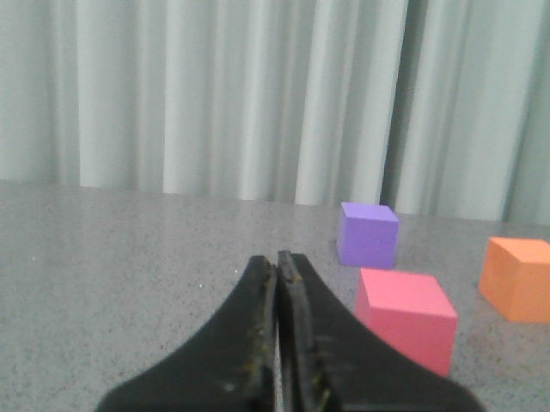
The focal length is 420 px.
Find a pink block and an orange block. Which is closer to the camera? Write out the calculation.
Pink block: pixel (404, 316), depth ≈ 29.4 cm
Orange block: pixel (518, 278), depth ≈ 39.9 cm
Compare the depths: 29.4 < 39.9
Closer: pink block
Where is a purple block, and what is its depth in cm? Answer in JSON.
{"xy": [368, 233], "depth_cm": 48.9}
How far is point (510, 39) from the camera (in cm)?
66.1
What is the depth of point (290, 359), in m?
0.09
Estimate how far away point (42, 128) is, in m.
0.74
